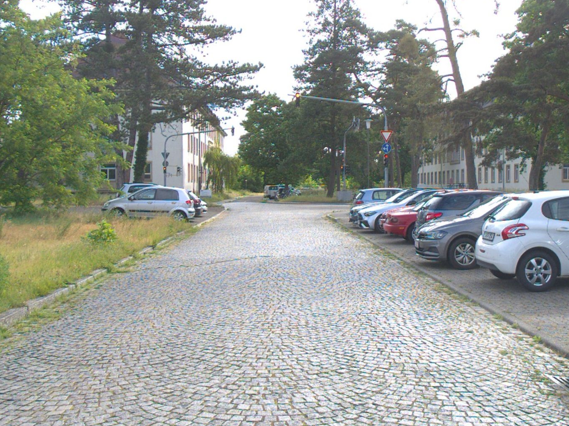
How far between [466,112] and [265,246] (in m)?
14.8

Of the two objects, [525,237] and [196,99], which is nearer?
[525,237]

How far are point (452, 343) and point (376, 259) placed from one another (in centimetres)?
800

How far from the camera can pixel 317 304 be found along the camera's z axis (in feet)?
28.5

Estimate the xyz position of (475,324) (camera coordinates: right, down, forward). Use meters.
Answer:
(2.24, 1.25, 7.90)

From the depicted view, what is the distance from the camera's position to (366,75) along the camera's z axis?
67726 millimetres

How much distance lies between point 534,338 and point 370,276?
4631mm

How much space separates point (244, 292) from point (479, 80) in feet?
72.6

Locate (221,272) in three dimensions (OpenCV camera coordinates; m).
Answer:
(-1.13, 1.02, 12.22)

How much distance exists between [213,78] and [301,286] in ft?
131

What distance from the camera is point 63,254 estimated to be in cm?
1289

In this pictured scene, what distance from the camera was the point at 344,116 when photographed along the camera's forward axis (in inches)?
2627

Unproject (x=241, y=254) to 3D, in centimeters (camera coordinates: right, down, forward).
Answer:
(-98, 91, 1539)

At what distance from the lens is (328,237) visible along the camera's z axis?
69.2 ft

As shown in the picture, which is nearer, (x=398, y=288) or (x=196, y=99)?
(x=398, y=288)

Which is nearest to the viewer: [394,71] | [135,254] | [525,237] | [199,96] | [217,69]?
[525,237]

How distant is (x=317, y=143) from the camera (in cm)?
7192

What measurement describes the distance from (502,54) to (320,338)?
2653 cm

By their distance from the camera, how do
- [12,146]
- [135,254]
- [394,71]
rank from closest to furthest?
[135,254] < [12,146] < [394,71]

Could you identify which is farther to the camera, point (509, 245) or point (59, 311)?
point (509, 245)

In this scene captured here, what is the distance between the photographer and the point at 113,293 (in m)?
10.2

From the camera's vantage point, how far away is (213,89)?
155ft

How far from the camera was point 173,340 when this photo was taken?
22.6 ft
